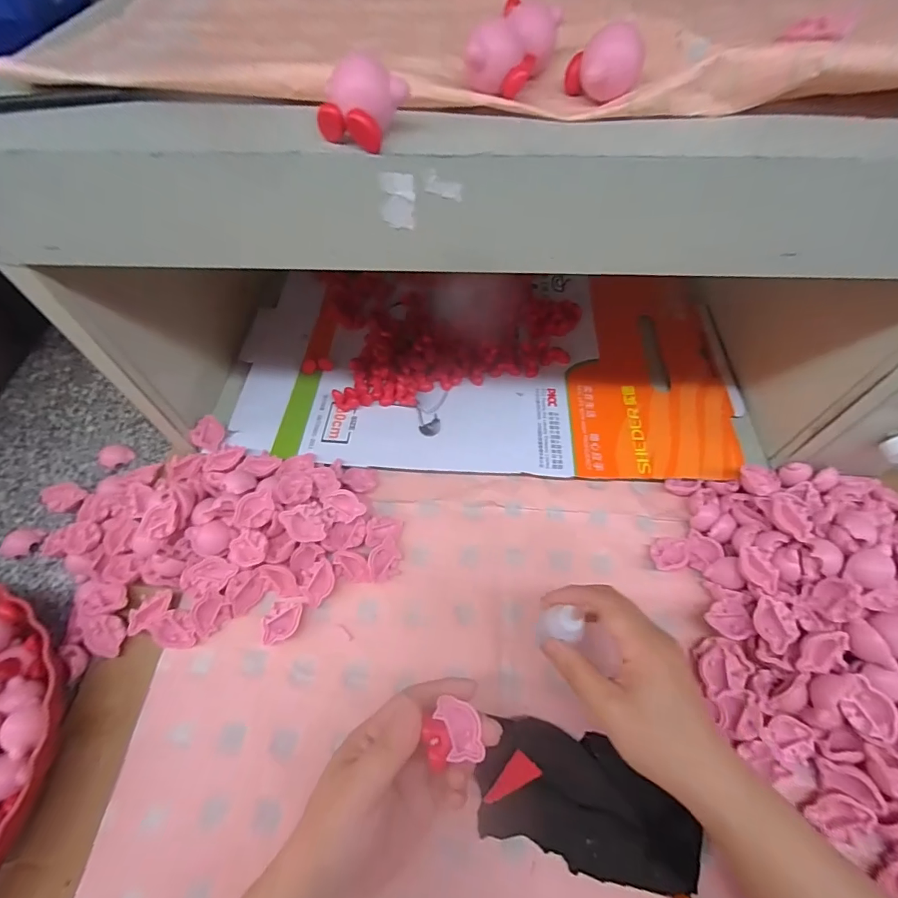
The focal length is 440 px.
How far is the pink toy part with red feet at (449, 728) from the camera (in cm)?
24.6
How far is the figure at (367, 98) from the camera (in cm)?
19.0
